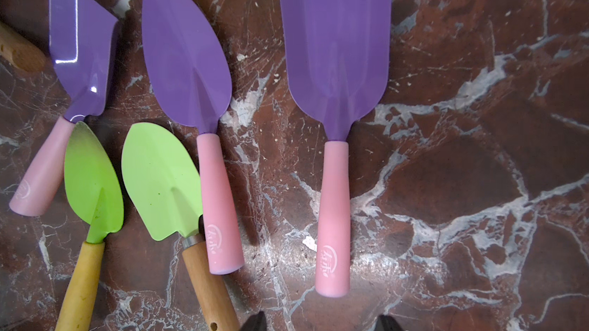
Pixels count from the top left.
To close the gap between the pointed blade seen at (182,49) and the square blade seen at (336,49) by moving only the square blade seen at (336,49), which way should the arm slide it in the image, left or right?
left
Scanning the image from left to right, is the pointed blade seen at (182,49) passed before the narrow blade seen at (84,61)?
no
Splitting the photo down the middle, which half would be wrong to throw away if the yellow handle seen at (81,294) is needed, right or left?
left
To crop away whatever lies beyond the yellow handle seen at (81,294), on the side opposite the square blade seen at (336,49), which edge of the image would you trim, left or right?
left
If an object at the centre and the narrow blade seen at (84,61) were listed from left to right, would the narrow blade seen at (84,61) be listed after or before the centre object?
before
